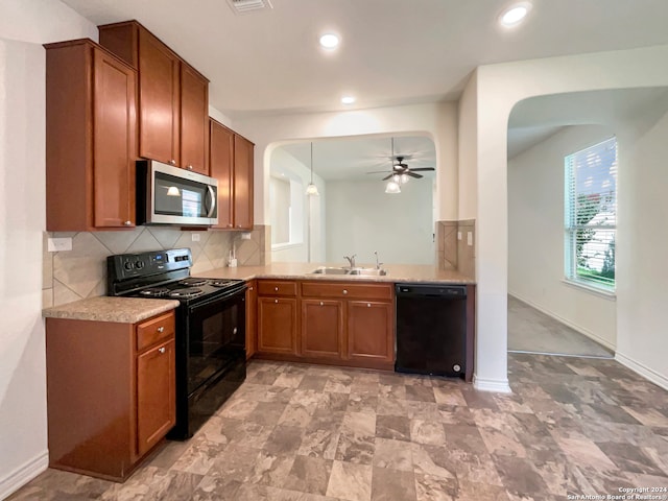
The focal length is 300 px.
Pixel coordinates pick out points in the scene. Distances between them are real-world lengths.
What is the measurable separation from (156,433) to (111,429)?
8.9 inches

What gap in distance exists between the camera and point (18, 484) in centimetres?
154

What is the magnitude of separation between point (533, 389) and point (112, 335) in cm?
305

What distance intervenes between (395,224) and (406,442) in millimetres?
6381

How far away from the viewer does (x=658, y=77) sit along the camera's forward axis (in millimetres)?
2248

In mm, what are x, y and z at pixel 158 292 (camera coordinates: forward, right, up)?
(2055, -1202, -289)

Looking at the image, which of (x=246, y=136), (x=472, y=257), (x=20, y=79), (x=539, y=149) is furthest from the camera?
(x=539, y=149)

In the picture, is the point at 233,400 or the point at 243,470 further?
the point at 233,400

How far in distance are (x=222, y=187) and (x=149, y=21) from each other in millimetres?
1348

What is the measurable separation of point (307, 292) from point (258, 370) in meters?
0.88

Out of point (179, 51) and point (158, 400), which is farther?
point (179, 51)

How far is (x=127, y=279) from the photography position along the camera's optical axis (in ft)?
6.82

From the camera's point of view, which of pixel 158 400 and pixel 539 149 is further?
pixel 539 149

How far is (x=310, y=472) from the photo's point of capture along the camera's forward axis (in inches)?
64.5

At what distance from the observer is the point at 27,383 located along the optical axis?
5.24 ft

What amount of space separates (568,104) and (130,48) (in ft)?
11.1

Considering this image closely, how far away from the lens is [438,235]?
128 inches

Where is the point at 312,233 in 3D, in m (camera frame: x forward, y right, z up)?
(7.10, -0.51, 0.41)

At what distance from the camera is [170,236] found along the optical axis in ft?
8.73

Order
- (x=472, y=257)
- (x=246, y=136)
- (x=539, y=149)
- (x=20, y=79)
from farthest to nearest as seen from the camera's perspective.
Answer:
(x=539, y=149) > (x=246, y=136) > (x=472, y=257) > (x=20, y=79)

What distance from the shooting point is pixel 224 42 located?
2.13 m

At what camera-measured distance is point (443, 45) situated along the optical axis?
216 centimetres

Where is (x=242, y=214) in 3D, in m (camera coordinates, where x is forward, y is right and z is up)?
(3.35, -1.02, 0.40)
